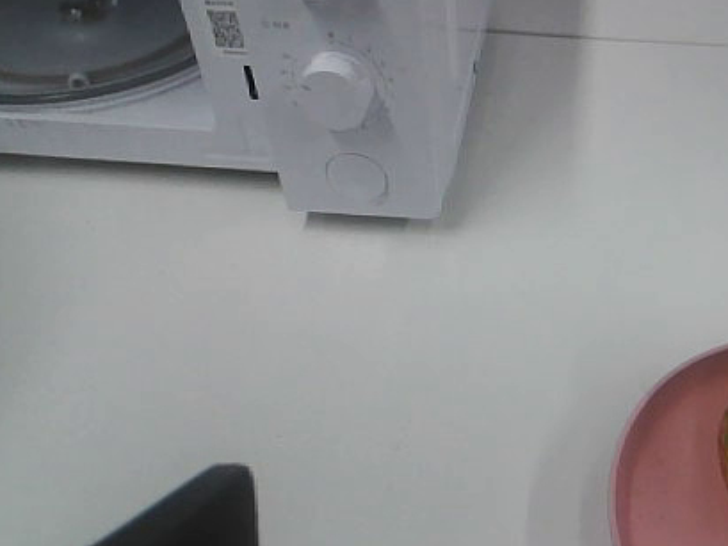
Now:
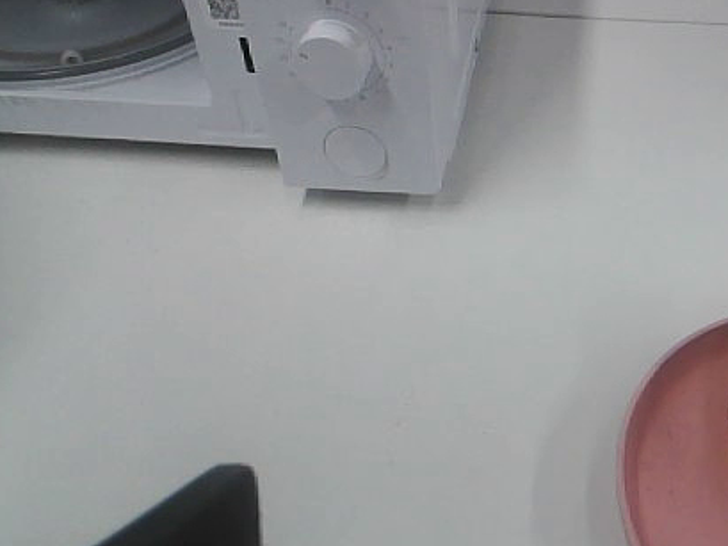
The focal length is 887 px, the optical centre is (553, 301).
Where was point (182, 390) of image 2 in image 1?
[186, 414]
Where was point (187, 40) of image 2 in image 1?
[191, 62]
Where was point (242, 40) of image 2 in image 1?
[247, 68]
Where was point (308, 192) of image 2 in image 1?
[310, 216]
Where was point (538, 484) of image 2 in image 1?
[532, 510]
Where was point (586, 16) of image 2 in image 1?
[584, 36]
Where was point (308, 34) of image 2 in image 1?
[311, 67]
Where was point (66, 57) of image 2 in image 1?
[73, 80]
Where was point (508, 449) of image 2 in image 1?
[503, 474]
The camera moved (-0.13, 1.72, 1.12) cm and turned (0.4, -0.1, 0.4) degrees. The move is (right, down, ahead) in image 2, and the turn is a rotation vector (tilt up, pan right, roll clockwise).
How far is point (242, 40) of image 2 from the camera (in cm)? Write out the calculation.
Match in image 1: (247, 68)
Lens distortion: small
Without the rotation = (247, 68) rotated by (-0.4, 0.1, -0.4) degrees = (248, 77)
Parallax in y = 77 - 40 = 37 px
Pixels from centre = 77 - 301 = -224 px
Depth = (focal length * move down - pixels from centre * move ahead) / parallax = (887 * 1.72 - (-224) * 1.12) / 37 = (1525.64 - (-250.88)) / 37 = 1776.52 / 37 = 48.0 cm
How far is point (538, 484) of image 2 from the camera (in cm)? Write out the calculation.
Match in image 1: (532, 510)
Lens distortion: small
Without the rotation = (532, 510) rotated by (-0.4, 0.1, -0.4) degrees = (535, 517)
Parallax in y = 517 - 484 = 33 px
Pixels from centre = 517 - 301 = 216 px
Depth = (focal length * move down - pixels from centre * move ahead) / parallax = (887 * 1.72 - 216 * 1.12) / 33 = (1525.64 - 241.92) / 33 = 1283.72 / 33 = 38.9 cm
